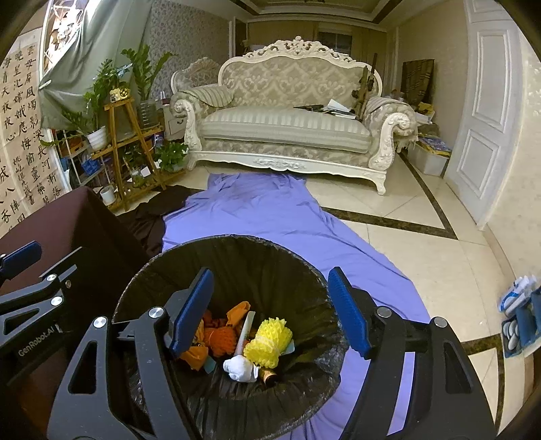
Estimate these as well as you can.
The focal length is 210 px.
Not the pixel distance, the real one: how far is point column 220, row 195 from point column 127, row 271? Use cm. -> About 106.8 centimetres, straight-line.
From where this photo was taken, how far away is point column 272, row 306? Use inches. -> Point column 272, row 306 sits about 12.2 inches away.
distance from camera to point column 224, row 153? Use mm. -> It's 1532 millimetres away.
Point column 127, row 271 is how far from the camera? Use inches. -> Its depth is about 13.0 inches.
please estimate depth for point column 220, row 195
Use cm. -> The camera is 136.6 centimetres from point column 220, row 195.
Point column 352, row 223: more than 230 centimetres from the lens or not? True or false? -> false
